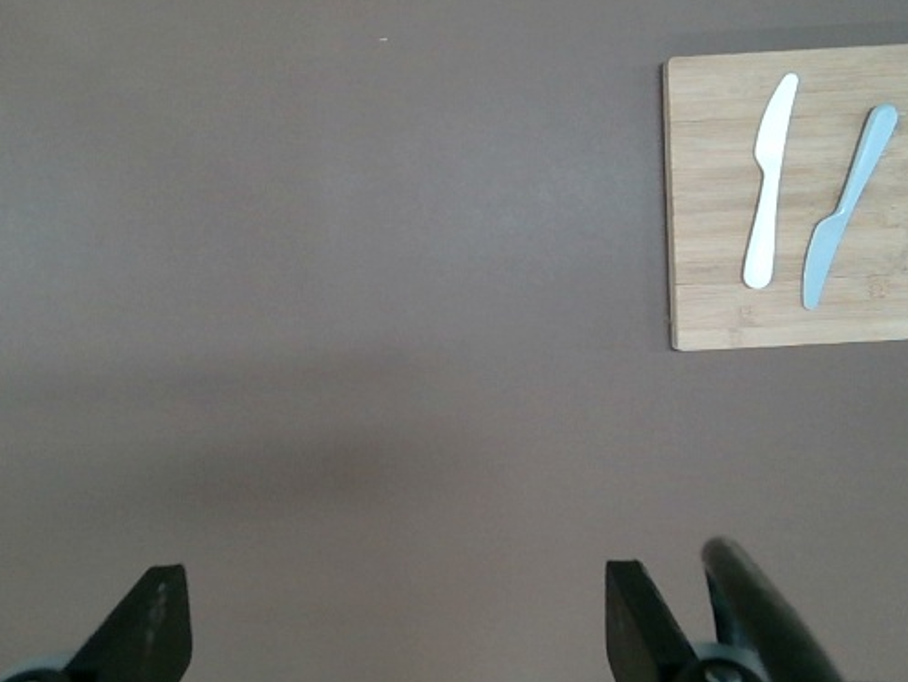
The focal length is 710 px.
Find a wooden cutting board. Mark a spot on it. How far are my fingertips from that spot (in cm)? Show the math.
Where the fingertips would meet: pixel (396, 573), depth ~ 16.4 cm
Wooden cutting board: pixel (907, 277), depth ~ 57.6 cm
Ahead = object depth - fingertip depth = 57.6 - 16.4 = 41.2 cm
Right of the fingertips ~ 39.2 cm
Down from the fingertips ~ -9.1 cm
Total distance = sqrt(ahead**2 + right**2 + down**2) = sqrt(41.2**2 + 39.2**2 + (-9.1)**2) = 57.6 cm
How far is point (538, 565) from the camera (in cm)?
60.9
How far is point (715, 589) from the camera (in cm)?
12.3
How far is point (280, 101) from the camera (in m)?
0.585
